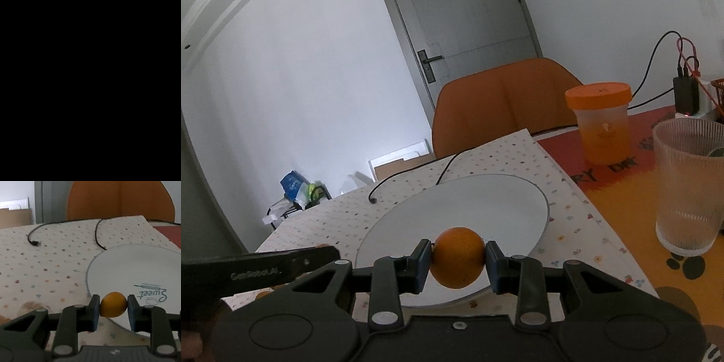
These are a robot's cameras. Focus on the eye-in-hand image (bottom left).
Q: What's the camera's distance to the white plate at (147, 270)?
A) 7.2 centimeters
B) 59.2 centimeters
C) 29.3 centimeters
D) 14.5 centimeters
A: C)
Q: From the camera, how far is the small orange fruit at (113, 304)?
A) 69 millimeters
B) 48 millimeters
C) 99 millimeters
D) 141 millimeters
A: D)
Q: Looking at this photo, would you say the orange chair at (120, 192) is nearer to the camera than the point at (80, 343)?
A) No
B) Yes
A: A)
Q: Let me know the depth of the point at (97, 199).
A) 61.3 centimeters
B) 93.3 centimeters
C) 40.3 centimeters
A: A)
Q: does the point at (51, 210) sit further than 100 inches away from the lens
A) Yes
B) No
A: B)
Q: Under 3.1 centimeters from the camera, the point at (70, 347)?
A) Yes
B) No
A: B)
